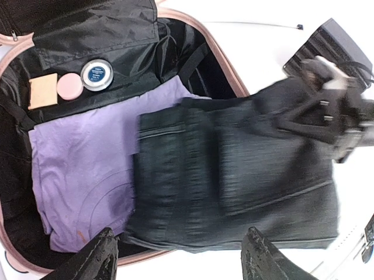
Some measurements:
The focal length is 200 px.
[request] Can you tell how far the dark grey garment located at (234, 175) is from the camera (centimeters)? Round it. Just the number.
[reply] 19
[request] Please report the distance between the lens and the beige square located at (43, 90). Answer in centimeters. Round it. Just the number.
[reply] 32
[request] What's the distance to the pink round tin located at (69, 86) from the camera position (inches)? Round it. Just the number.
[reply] 13
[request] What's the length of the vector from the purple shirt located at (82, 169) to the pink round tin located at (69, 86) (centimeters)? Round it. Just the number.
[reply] 16
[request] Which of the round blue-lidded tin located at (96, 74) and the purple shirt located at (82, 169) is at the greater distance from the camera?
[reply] round blue-lidded tin
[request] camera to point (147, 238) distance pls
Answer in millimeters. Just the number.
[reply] 192
